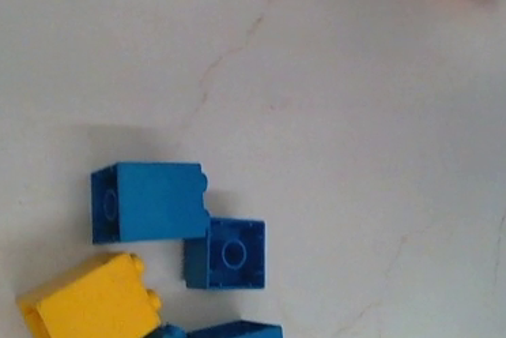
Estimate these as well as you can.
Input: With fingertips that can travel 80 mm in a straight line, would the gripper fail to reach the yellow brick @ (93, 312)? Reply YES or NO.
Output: YES
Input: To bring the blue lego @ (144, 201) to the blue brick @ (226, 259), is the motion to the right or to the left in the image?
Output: Right
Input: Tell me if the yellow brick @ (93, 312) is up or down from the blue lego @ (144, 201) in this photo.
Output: Down
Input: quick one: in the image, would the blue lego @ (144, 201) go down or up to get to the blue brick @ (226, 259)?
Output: Down
